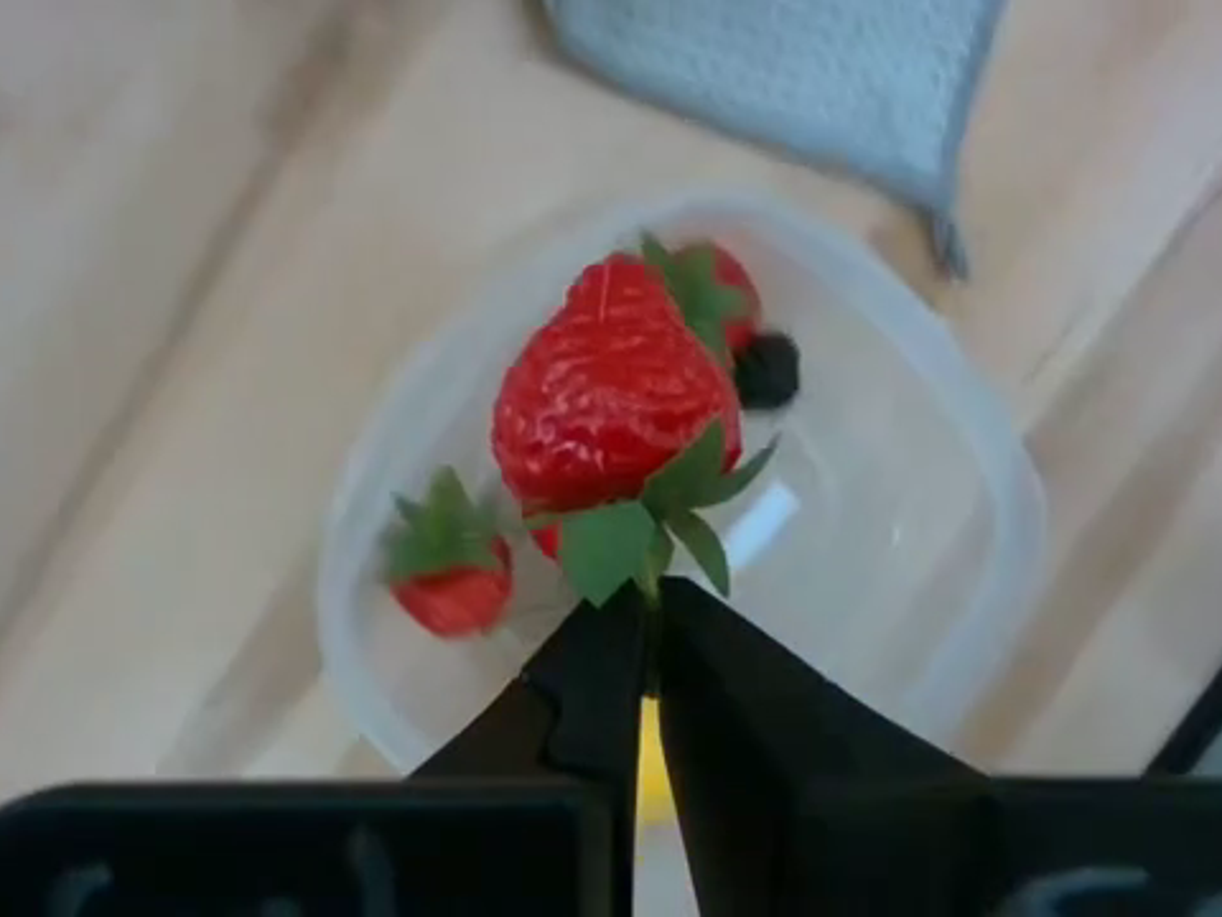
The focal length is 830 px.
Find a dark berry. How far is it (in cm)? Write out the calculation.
Location: (770, 375)
Opposite edges: (767, 332), (767, 411)
Size in the image = 411 − 332 = 79 px
Actual size ≈ 2.1 cm
Depth = focal length × actual size / size in the image = 830 × 2.1 / 79 = 22.1 cm
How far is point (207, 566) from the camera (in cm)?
24.4
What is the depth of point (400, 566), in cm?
22.3
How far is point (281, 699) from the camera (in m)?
0.258
